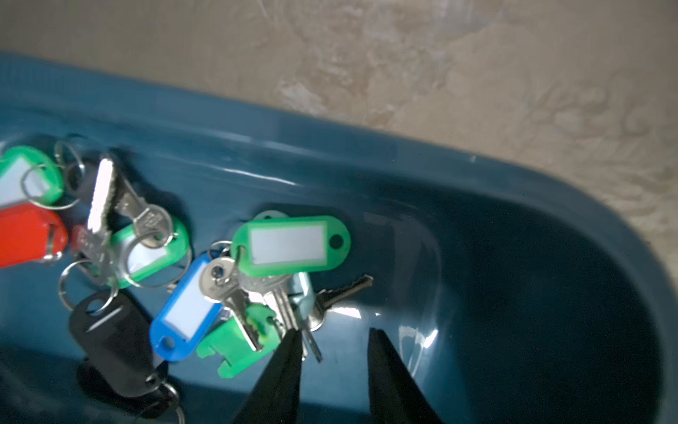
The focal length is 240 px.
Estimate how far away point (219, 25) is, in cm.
9.3
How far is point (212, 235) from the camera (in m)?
0.108
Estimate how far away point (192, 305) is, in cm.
10.7
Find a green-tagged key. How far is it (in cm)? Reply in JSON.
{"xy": [224, 342], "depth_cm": 11.1}
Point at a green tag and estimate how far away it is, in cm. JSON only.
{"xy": [276, 246], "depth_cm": 10.0}
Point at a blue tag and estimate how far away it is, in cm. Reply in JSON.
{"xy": [184, 320], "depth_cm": 10.8}
